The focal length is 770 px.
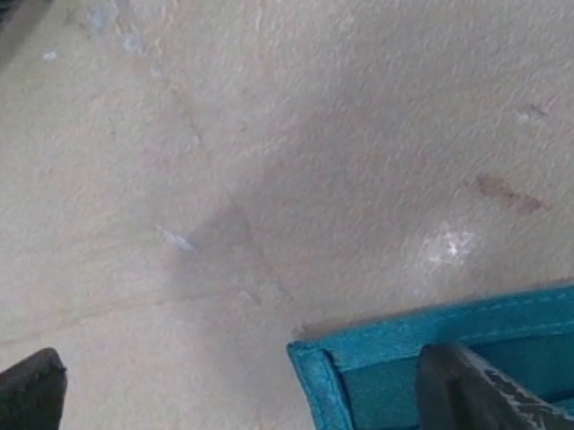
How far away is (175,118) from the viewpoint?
0.548 feet

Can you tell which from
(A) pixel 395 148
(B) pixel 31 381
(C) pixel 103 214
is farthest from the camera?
(C) pixel 103 214

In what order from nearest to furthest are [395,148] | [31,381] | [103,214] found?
[31,381] → [395,148] → [103,214]

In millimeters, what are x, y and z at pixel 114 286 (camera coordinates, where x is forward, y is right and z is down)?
(185, -42, 17)

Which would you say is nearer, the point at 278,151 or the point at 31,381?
the point at 31,381

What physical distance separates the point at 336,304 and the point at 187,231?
1.49 inches

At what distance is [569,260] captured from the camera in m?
0.14

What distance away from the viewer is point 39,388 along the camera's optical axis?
0.13m

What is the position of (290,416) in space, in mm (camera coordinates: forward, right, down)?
(171, 1, 45)

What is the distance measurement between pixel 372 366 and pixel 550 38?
73 mm

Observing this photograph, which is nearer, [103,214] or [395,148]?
[395,148]

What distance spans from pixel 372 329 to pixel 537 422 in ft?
0.18

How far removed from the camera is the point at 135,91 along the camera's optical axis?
0.17m

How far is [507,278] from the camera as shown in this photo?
143 millimetres

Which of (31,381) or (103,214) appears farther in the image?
(103,214)

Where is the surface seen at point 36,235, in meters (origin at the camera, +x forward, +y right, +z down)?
(0.192, -0.063, 0.005)

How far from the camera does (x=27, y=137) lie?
18.6 centimetres

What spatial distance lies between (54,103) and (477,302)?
106 millimetres

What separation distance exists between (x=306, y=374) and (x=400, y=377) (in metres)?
0.02

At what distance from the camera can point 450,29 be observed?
0.14 metres

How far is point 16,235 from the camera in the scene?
19.5 centimetres

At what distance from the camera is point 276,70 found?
0.15 metres

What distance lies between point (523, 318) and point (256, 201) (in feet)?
0.19
